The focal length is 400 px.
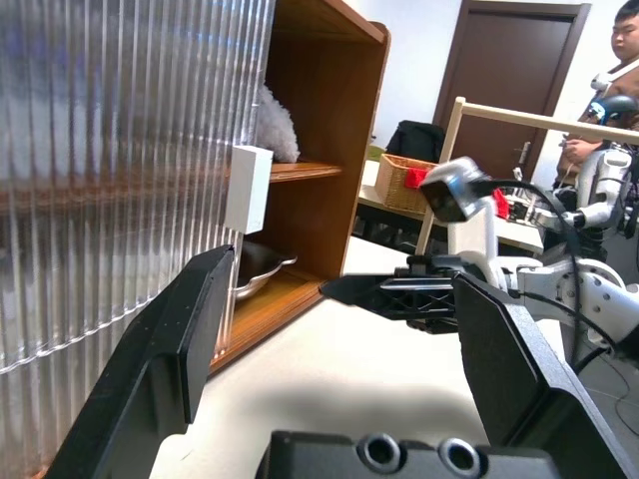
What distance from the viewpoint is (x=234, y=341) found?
1.196ft

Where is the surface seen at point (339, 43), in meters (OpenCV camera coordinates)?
(0.023, -0.228, 0.449)

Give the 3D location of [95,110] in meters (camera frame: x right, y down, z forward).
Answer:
(-0.106, -0.062, 0.183)

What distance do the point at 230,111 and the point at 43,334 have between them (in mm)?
171

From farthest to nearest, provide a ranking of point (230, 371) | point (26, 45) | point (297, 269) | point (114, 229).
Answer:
point (297, 269) > point (230, 371) > point (114, 229) > point (26, 45)

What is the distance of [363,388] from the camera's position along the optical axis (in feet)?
1.213

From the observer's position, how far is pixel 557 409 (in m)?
0.070

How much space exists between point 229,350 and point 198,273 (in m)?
0.291

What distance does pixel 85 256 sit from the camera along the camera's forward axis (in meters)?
0.200

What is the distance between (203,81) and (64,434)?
217 mm

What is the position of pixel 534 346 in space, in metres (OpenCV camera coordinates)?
(0.042, 0.021, 0.077)

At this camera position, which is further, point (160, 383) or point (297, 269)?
point (297, 269)

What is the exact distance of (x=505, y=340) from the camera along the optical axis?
8.2 centimetres

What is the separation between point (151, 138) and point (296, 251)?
0.345 metres

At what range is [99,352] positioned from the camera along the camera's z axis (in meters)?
0.222

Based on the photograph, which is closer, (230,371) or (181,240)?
(181,240)

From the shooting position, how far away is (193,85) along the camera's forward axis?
23.1 cm

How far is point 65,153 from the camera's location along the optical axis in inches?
6.96

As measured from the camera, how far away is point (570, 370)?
2.85 inches

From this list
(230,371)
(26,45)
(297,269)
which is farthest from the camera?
(297,269)

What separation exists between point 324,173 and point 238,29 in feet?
0.666

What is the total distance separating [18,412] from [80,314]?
0.053 metres

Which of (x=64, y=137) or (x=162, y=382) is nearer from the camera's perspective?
(x=162, y=382)
